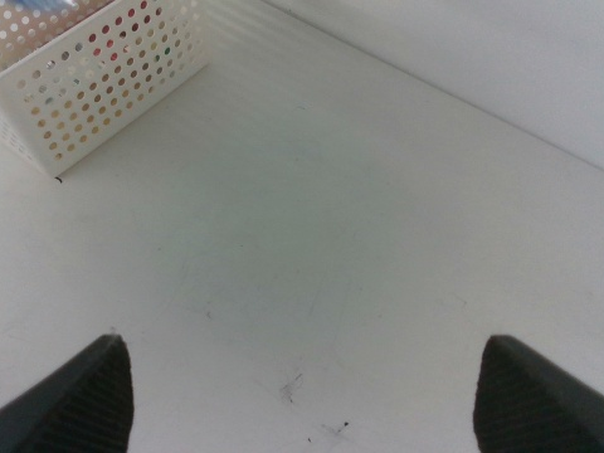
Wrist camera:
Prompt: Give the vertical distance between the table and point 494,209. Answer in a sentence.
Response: It's 0.0 inches up.

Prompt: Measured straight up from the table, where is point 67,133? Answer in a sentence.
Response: It's 2.1 inches up.

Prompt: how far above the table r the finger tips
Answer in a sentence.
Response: The drop is 13.5 inches.

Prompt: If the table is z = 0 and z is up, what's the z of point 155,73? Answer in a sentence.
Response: It's 1.7 inches up.

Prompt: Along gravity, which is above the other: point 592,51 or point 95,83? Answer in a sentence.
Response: It's point 592,51.

